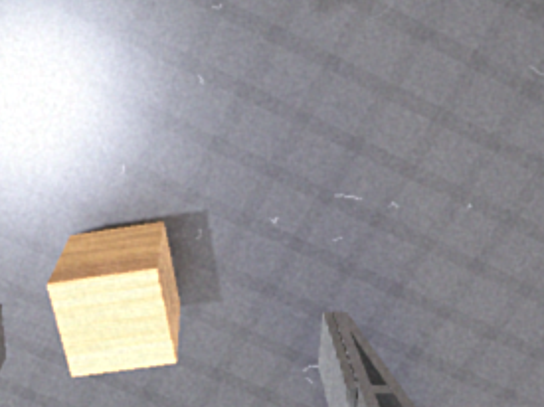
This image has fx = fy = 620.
Operator: Compute the norm of the vector from the block @ (117,299) to pixel (404,384).
Robot: 21.0 centimetres.
Operator: Where along the depth axis is pixel (404,384), counting from the camera?
Robot: 42.8 centimetres.
Operator: Guess how far the block @ (117,299) is from the lens.
Robot: 31.8 centimetres.
Operator: How far from the camera would you say pixel (535,356) is?
Robot: 42.9 centimetres.
